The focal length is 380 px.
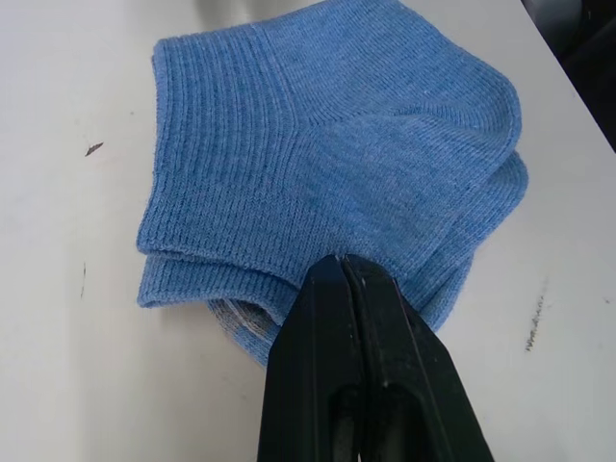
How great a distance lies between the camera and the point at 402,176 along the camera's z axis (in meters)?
0.099

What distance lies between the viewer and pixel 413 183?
9.8cm

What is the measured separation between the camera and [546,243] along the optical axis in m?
0.103

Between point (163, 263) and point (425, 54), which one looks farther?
point (425, 54)

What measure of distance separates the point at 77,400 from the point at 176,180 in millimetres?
67

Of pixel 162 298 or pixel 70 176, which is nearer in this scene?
pixel 162 298

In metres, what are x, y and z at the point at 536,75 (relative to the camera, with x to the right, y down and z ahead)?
(0.075, -0.051, 0.123)

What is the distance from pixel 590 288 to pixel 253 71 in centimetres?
11.2

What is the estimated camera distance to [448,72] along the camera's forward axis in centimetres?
11.2

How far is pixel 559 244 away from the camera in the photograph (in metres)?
0.103

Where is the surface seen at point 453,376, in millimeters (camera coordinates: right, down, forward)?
(23, 23, 59)

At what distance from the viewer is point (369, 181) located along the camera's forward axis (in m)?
0.101

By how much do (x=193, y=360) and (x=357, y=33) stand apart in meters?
0.110

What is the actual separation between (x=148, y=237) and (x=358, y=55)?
0.082 m

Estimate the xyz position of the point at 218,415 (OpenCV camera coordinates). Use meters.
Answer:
(-0.023, 0.048, 0.097)

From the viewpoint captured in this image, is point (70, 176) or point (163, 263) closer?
point (163, 263)

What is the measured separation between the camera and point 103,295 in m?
0.112

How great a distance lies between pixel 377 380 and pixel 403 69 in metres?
0.093

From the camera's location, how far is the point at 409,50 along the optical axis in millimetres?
116

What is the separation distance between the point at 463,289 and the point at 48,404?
118 mm

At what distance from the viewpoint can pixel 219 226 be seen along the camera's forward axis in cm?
9.3
